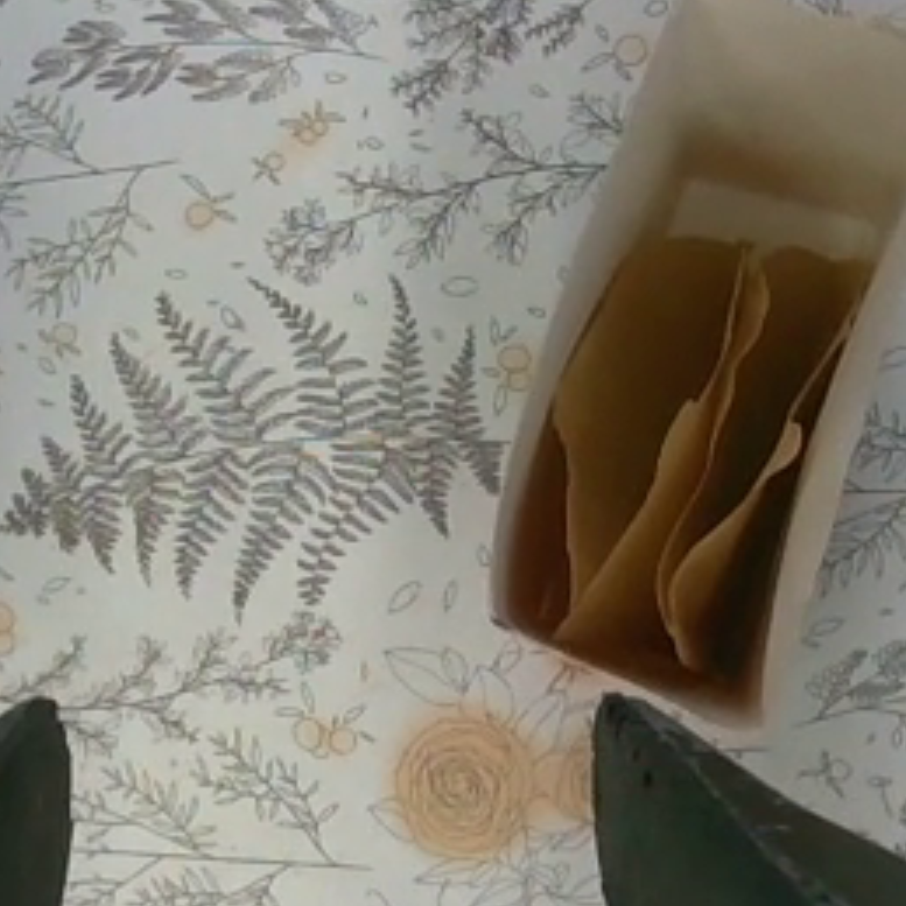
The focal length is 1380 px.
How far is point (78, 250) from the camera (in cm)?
42.6
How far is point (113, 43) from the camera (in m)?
0.425
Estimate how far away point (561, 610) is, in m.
0.296
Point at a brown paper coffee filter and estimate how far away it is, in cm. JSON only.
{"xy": [648, 351], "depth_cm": 30.8}
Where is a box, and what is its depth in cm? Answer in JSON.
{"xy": [764, 194], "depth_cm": 37.6}
